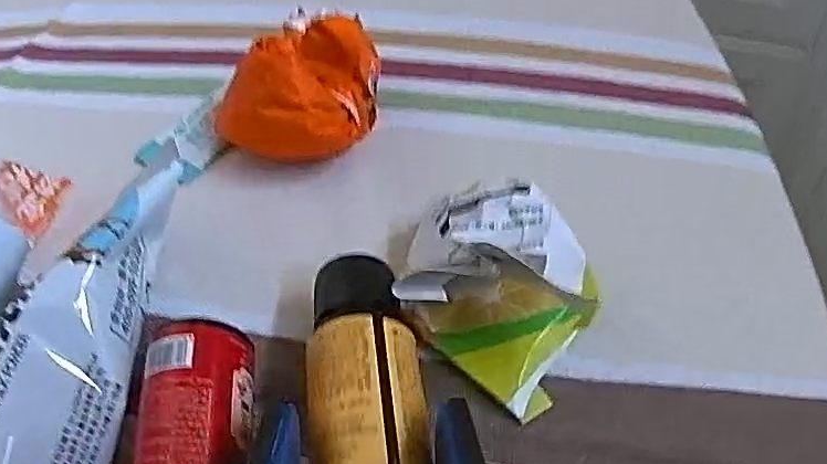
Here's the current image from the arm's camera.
A grasp on the orange crumpled wrapper requires a jaw opening of about 4.3 centimetres.
Seen from the camera, of the striped tablecloth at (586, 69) and the orange crumpled wrapper the further one is the striped tablecloth.
The range from the camera to the yellow bottle at (366, 368) is 12.8 centimetres.
A string stretched from the striped tablecloth to the red bottle at (187, 411) would measure 18.6 centimetres.
